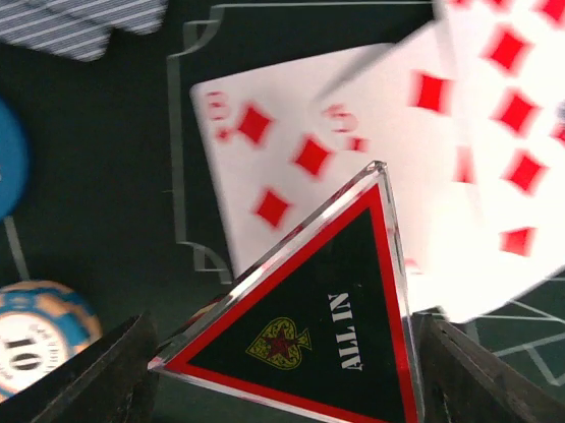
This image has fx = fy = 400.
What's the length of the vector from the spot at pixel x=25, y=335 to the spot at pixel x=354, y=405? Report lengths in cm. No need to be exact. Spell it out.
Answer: ten centimetres
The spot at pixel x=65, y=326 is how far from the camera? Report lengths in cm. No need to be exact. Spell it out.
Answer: twelve centimetres
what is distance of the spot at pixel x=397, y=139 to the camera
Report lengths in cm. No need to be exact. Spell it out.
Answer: twelve centimetres
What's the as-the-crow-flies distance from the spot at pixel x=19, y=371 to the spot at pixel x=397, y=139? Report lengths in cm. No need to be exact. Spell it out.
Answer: fourteen centimetres
